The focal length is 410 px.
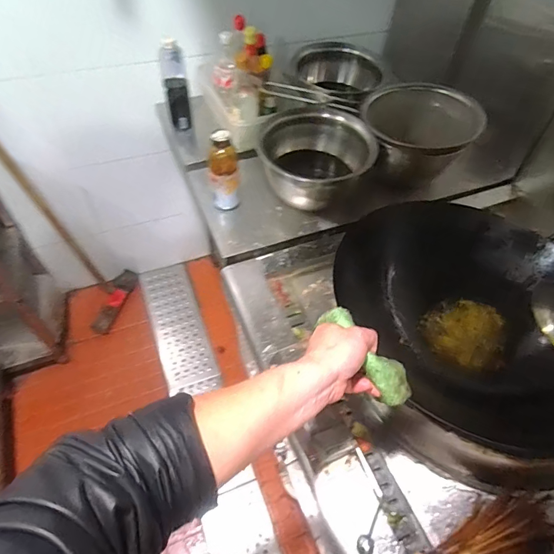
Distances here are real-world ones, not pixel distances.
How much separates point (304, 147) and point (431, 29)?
2.479 feet

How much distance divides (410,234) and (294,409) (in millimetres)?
403

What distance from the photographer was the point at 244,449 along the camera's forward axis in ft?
1.191

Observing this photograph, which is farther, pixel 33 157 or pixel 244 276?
pixel 33 157

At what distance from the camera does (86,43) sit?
119.7 cm

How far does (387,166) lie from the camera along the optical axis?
103.8 centimetres

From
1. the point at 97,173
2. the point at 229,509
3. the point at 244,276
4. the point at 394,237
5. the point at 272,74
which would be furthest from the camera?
the point at 97,173

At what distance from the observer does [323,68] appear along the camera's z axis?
3.987 feet

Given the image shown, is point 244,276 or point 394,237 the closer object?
point 394,237

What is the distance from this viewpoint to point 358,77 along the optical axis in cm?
124.9

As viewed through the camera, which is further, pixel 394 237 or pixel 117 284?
pixel 117 284

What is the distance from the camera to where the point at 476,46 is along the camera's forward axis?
1152 millimetres

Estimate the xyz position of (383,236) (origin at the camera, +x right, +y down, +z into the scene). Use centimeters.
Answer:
(16.7, -6.4, 64.5)

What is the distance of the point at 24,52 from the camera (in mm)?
1101

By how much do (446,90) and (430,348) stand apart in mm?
675

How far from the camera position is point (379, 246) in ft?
2.112

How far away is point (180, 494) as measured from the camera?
0.333 meters

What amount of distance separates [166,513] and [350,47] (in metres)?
1.258

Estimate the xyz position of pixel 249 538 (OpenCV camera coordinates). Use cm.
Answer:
(-8.7, 81.7, 129.8)

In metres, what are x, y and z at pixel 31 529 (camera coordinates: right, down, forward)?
(-0.146, 0.150, 0.247)

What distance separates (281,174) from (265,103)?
32.0 cm

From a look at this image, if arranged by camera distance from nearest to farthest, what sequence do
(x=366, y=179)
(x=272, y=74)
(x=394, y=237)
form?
(x=394, y=237) < (x=366, y=179) < (x=272, y=74)

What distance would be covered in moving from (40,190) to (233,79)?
813mm
